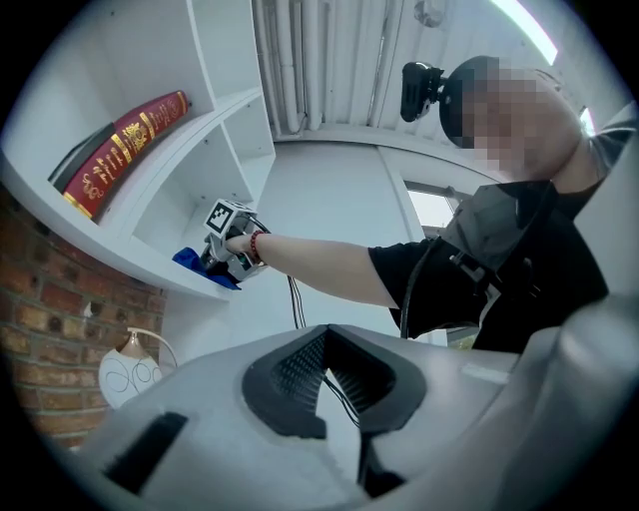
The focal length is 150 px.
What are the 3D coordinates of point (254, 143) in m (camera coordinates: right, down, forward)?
(-0.305, -0.475, 0.538)

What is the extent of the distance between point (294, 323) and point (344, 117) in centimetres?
181.3

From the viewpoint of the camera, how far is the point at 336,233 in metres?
0.85

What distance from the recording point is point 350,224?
0.88 metres

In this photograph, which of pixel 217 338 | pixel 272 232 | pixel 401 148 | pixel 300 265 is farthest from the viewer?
pixel 401 148

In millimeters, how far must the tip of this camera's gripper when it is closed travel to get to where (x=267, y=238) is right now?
219

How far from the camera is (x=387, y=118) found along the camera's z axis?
1.16 meters

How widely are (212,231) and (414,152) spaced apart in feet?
6.20

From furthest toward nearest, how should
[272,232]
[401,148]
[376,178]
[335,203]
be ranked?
[401,148] > [376,178] > [335,203] > [272,232]

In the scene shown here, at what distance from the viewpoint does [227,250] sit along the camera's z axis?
26.0 centimetres

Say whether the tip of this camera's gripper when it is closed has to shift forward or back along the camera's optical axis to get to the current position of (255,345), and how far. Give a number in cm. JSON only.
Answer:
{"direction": "back", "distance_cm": 3.5}

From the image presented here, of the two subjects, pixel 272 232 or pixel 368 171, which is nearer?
pixel 272 232

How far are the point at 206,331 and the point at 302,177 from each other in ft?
3.59

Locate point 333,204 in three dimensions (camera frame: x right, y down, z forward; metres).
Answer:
(0.064, -0.311, 0.949)

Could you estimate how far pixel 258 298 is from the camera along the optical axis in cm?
67.8

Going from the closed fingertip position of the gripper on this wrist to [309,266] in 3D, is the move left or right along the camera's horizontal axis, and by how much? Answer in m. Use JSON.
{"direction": "left", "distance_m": 0.033}

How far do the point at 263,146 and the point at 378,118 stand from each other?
134.5 cm

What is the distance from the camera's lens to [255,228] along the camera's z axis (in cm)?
33.1

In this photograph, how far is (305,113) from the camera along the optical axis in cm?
112.9

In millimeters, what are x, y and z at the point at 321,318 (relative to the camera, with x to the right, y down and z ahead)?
(-10, 308, 660)

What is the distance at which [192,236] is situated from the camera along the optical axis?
406 millimetres

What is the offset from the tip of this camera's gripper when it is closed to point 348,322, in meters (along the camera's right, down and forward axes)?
(0.107, 0.275, 0.546)

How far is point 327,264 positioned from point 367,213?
0.78 m

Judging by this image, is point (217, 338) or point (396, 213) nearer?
point (217, 338)

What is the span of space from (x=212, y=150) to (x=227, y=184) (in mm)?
118

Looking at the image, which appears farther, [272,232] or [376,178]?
[376,178]

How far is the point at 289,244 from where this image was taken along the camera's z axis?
0.26m
